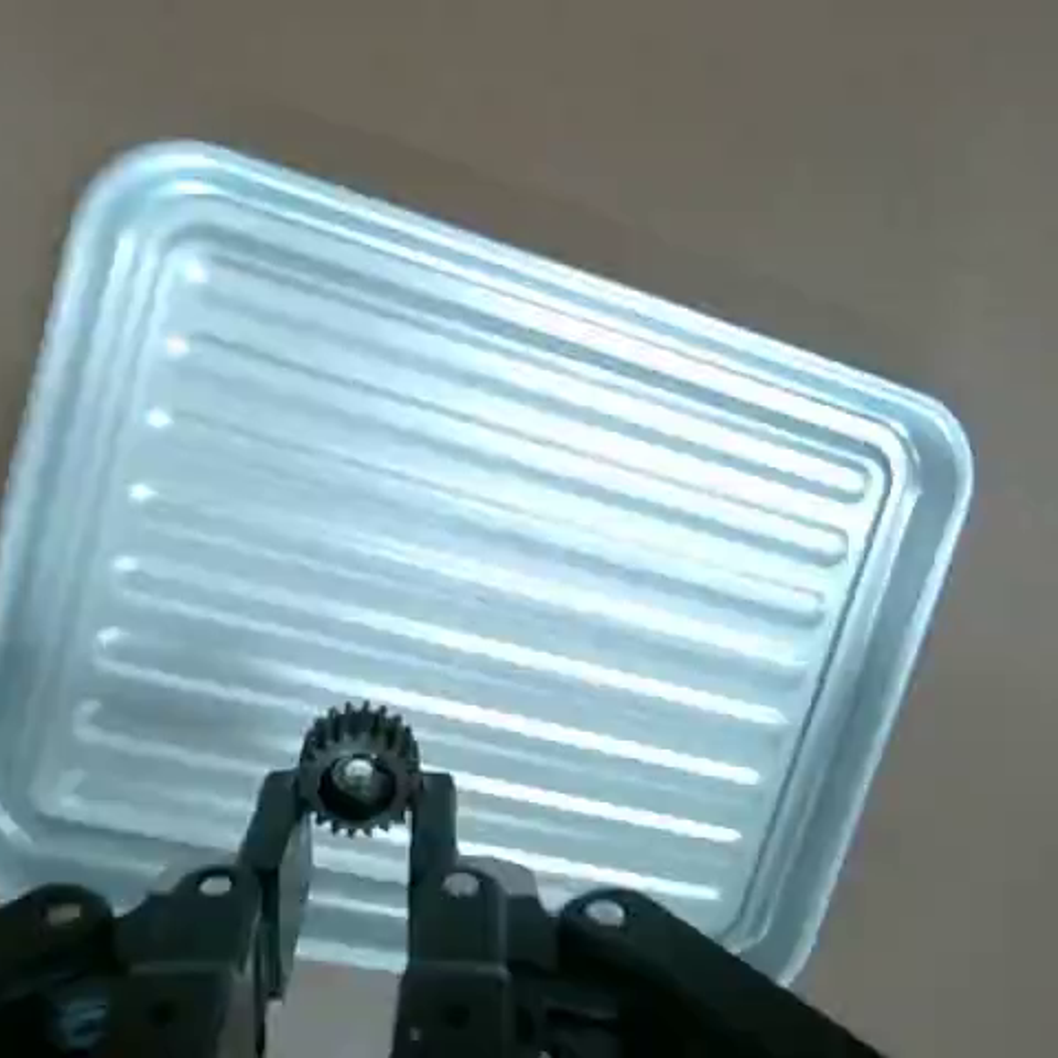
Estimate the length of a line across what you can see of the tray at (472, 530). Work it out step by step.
True span: about 25.5 cm
Edges: (4, 496), (894, 718)
Apparent span = sqrt((894 - 4)^2 + (718 - 496)^2) = 917 px
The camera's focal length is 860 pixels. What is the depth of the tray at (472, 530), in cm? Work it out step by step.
Distance from the camera = focal length * true span / apparent span = 860 * 25.5 / 917 = 23.9 cm
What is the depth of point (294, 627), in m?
0.228
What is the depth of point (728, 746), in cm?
25.6
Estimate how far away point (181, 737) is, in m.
0.227
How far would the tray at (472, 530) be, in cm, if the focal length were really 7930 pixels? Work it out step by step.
Distance from the camera = focal length * true span / apparent span = 7930 * 25.5 / 917 = 220.5 cm
